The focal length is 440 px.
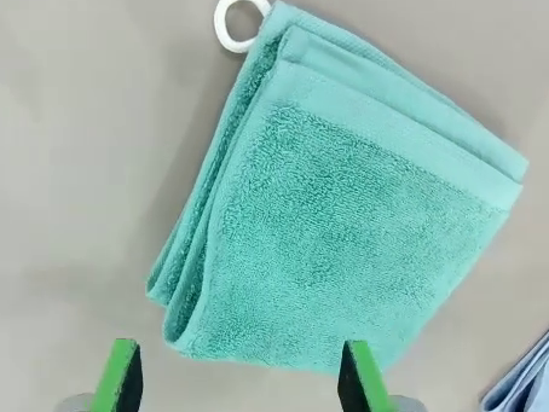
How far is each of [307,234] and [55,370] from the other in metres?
0.196

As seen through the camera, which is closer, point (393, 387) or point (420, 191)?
point (420, 191)

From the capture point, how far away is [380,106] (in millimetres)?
188

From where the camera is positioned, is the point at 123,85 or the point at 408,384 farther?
the point at 408,384

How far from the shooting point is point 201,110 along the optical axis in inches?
7.93

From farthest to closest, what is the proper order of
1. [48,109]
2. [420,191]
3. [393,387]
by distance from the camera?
[393,387] > [420,191] > [48,109]

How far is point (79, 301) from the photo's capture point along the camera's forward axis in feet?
0.770

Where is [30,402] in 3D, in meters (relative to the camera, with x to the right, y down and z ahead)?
(-0.180, 0.146, 0.267)

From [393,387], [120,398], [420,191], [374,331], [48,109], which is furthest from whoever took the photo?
[393,387]

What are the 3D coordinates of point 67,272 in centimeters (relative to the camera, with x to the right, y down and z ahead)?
(-11.6, 3.7, 22.5)

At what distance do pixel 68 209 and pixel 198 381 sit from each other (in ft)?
0.498

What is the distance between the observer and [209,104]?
0.201 metres

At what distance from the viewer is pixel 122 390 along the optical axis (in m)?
0.103

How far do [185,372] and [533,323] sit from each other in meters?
0.305

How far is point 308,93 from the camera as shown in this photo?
0.181 meters

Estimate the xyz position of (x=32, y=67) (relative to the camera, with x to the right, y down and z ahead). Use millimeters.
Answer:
(-110, -66, 173)

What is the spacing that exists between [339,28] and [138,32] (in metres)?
0.089

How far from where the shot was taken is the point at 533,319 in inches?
13.32

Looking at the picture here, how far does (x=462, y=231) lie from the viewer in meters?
0.225

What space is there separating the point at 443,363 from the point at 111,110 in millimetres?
313

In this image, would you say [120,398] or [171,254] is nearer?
[120,398]

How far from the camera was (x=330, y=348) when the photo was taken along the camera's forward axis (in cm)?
25.1

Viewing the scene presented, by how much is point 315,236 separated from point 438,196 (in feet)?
0.218
